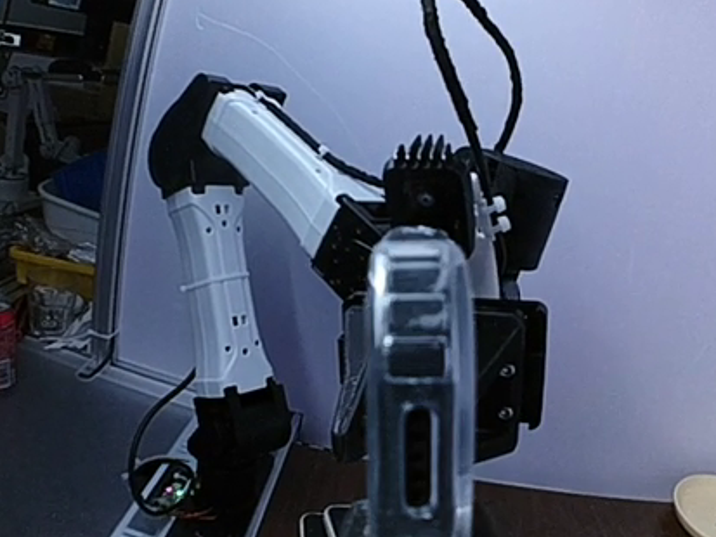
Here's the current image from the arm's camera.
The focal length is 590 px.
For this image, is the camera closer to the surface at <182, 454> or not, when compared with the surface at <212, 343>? no
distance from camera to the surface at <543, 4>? 61.6 cm
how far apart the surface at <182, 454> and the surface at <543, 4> 67.5 cm
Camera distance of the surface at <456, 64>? 64.7 cm
